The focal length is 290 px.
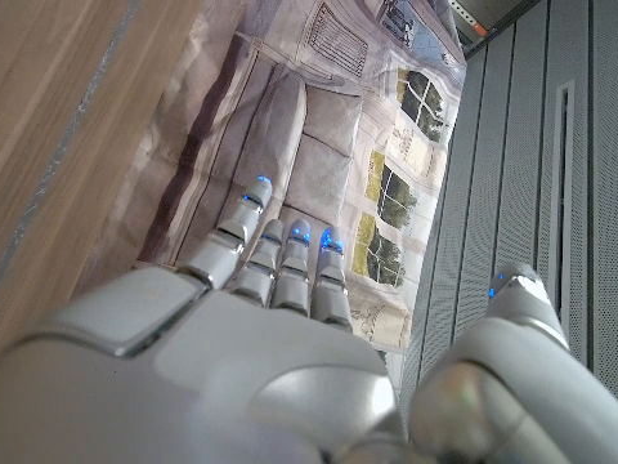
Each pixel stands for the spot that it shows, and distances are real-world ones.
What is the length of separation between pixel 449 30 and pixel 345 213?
90.2 centimetres

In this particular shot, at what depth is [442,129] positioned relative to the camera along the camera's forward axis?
39.97 inches

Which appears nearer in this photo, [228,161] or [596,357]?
[228,161]

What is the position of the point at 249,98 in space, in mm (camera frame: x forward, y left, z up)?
(729, 147, 303)

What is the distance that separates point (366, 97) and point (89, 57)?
0.669m

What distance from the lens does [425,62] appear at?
1.037 metres

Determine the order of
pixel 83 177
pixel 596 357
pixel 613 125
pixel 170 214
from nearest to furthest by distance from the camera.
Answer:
1. pixel 83 177
2. pixel 170 214
3. pixel 596 357
4. pixel 613 125

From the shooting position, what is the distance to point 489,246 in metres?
1.540

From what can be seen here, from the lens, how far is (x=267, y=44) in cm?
79.4

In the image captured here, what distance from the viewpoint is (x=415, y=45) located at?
1.035 meters

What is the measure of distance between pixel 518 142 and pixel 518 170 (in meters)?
0.179

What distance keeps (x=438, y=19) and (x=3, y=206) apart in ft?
4.347

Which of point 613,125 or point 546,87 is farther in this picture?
point 546,87

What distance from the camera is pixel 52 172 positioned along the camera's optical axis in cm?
34.5

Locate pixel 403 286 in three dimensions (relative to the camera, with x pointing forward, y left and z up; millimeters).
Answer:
(864, -289, -155)

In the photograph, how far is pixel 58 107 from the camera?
316 millimetres

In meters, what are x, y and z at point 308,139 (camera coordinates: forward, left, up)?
(0.723, 0.000, 0.210)

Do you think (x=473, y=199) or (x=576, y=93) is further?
(x=473, y=199)

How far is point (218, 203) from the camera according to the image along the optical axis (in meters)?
0.624

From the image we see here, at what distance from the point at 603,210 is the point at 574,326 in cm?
45.4

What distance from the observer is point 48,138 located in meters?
0.317

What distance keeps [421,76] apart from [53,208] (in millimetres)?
1052

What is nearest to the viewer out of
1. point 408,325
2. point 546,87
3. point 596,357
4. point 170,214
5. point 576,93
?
point 170,214
